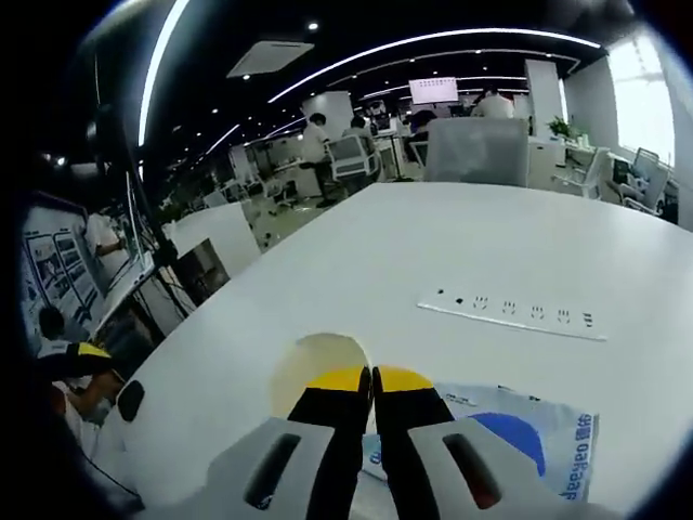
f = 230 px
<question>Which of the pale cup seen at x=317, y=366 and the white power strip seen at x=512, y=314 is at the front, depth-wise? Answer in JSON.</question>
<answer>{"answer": "pale cup"}</answer>
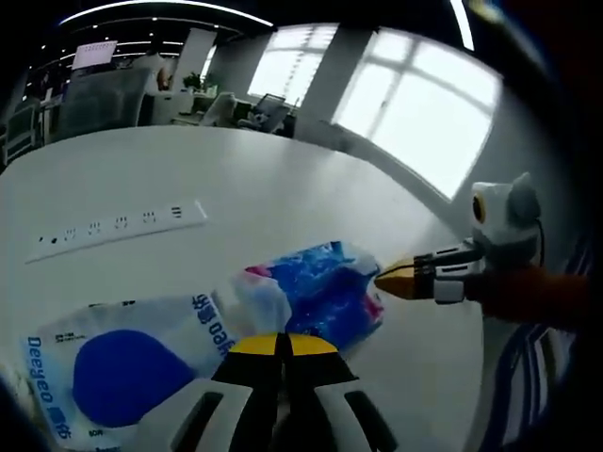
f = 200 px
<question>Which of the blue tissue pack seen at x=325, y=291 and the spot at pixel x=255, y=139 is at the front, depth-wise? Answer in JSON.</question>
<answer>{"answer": "blue tissue pack seen at x=325, y=291"}</answer>
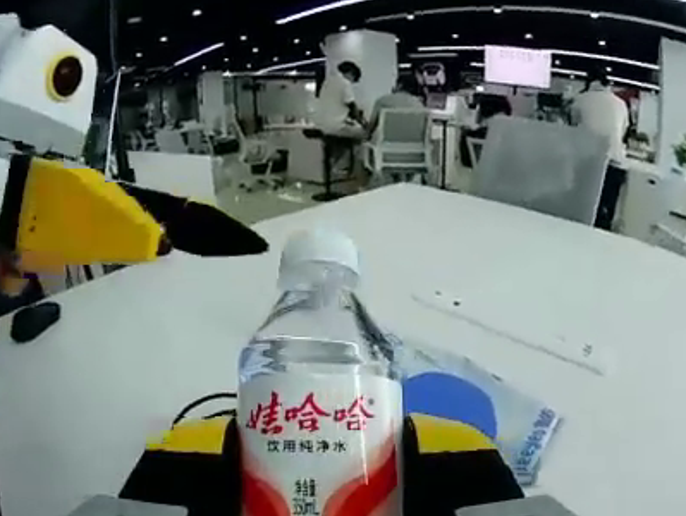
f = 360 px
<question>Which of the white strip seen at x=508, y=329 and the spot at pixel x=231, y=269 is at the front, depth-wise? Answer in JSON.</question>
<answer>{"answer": "white strip seen at x=508, y=329"}</answer>
